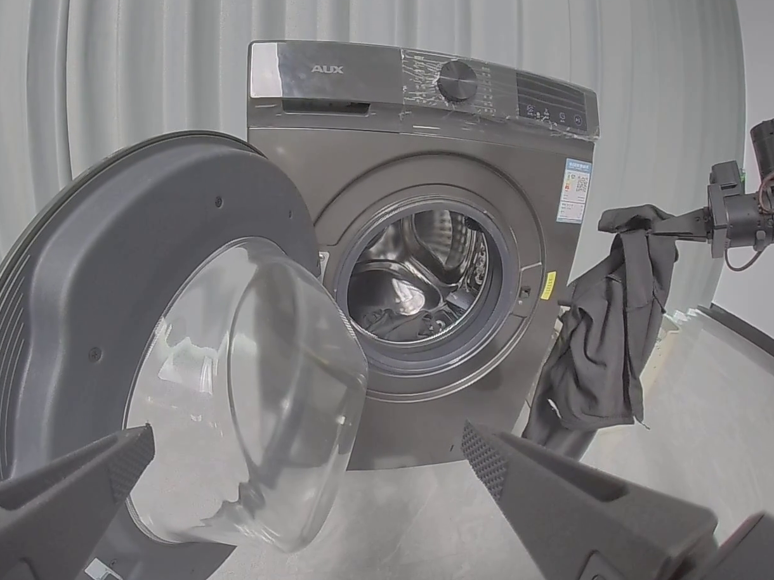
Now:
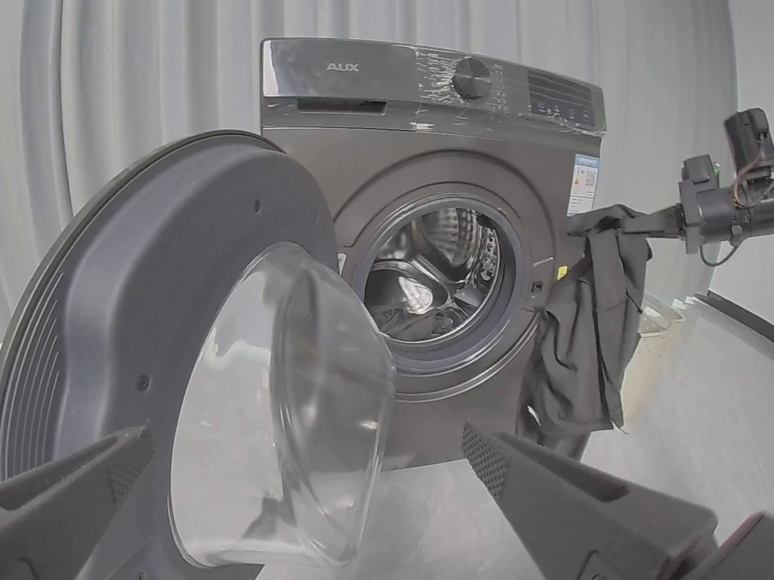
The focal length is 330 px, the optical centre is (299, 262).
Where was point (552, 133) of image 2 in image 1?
[541, 137]
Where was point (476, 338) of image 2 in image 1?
[463, 340]
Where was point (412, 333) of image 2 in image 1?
[399, 333]
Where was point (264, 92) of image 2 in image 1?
[251, 93]
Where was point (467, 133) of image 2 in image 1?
[452, 135]
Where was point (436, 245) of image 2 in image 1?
[429, 248]
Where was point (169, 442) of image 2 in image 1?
[121, 413]
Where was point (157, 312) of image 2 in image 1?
[110, 292]
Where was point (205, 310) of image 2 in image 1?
[160, 295]
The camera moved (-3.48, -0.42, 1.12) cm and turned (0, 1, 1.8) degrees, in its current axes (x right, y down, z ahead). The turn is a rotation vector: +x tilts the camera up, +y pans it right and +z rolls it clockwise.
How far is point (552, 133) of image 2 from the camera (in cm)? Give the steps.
Match in image 1: (541, 137)
Lens distortion: too large to triangulate
Depth by eye ≈ 43.3 cm
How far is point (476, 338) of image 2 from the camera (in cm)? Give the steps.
Match in image 1: (463, 340)
Lens distortion: too large to triangulate
Depth by eye ≈ 58.4 cm
